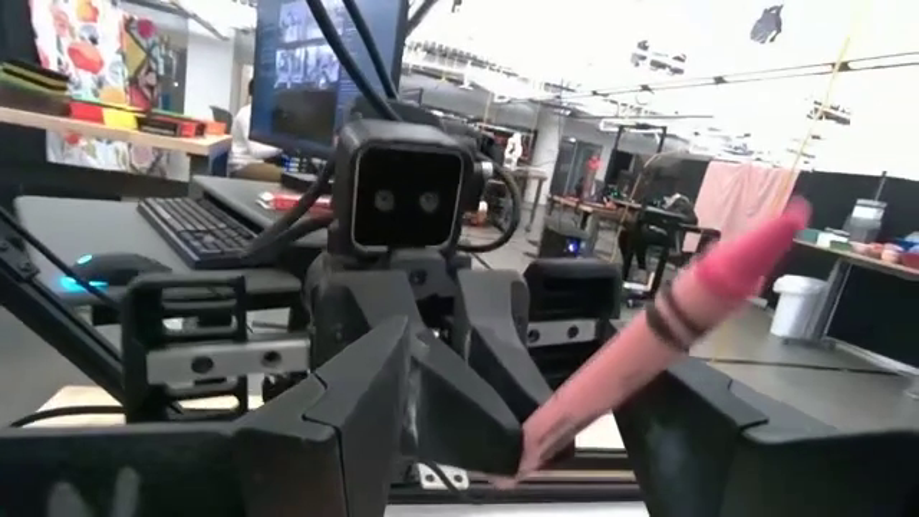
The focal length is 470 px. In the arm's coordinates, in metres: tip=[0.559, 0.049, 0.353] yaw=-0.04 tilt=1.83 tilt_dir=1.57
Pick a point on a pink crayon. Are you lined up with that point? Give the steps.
Pink crayon: pixel (566, 411)
Spot straight below the gripper: (493, 422)
Error right in the image ≈ 0.012 m
Error up in the image ≈ -0.017 m (measured parallel to the ground, though from here the point appears above the landing spot)
Image right, in the arm's axes = (cos(yaw), sin(yaw)) = (cos(-0.04), sin(-0.04)) = (0.999, -0.040)
Image up, in the arm's axes = (-sin(yaw), cos(yaw)) = (0.040, 0.999)
Move = error right × image right + error up × image up = 0.012 × (0.999, -0.040) + (-0.017) × (0.040, 0.999) = (0.011, -0.017) m
Target = tip + move = (0.559, 0.049) + (0.011, -0.017) = (0.570, 0.032) m
Length of the move = √(0.011² + (-0.017)²) = 0.02025 m
Lined up (within 0.02 m)? 0.02025 ≥ 0.02, so no
